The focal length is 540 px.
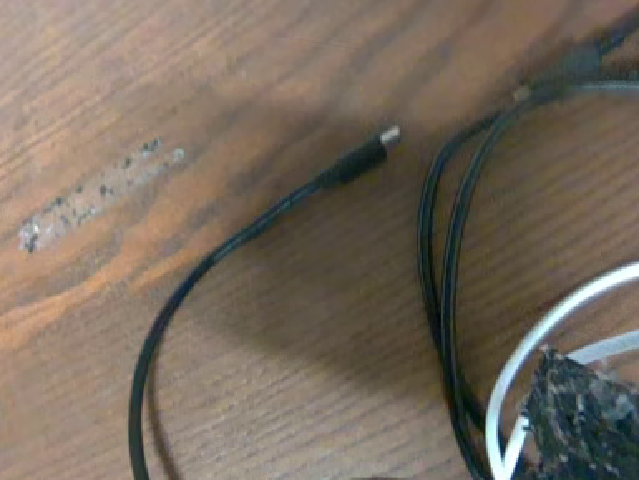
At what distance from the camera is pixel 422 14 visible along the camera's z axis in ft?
0.670

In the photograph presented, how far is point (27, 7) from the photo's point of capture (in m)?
0.252

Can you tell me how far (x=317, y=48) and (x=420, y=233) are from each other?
0.276 feet

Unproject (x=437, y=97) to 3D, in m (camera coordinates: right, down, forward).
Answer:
(0.041, -0.050, 0.195)

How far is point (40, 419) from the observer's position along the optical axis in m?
0.194

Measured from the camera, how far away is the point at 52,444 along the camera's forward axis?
0.625 feet

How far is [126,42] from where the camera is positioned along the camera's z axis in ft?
0.760

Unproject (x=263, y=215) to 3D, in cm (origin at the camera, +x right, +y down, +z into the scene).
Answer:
(-2.1, -0.9, 19.5)

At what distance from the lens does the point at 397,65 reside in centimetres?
20.1

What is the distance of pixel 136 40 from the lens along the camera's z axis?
23.1cm

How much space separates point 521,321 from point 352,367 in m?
0.053

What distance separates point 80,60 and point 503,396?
0.718ft

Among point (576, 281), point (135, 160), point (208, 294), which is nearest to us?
point (576, 281)

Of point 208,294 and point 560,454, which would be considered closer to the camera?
point 560,454

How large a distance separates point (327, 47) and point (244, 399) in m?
0.134

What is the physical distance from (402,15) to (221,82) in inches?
2.92

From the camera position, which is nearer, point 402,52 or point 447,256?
point 447,256

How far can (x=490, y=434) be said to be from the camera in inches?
6.17

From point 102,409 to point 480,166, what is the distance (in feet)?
0.514

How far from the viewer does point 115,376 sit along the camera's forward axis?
192 millimetres

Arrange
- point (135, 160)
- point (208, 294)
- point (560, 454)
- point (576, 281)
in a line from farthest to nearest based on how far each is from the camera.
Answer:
point (135, 160), point (208, 294), point (576, 281), point (560, 454)

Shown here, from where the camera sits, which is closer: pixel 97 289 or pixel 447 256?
pixel 447 256

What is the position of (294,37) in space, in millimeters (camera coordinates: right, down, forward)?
(-10, -81, 214)
